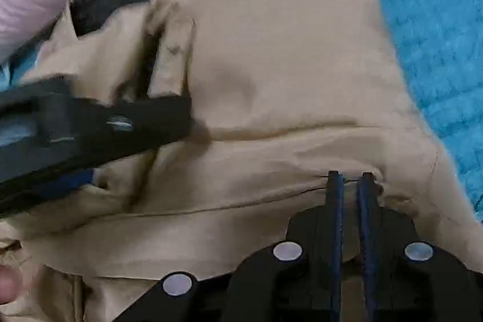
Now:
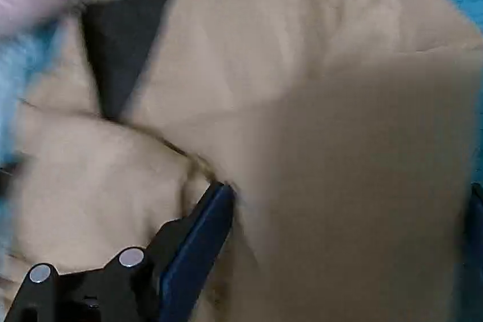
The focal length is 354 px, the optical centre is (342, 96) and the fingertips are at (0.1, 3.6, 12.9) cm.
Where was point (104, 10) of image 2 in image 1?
[88, 7]
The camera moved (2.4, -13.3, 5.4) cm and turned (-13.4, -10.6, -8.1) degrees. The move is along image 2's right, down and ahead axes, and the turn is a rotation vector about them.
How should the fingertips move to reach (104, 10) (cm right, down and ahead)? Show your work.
Match in image 1: (88, 7)
Lens distortion: too large to triangulate
Depth ≈ 25.0 cm
Right of the camera ≈ -20.7 cm
Down from the camera ≈ -7.5 cm
From the fingertips = (right, down, depth) - fingertips = (-20.7, -7.5, 25.0) - (0.1, 3.6, 12.9) = (-20.8, -11.1, 12.1) cm
Between the fingers? no
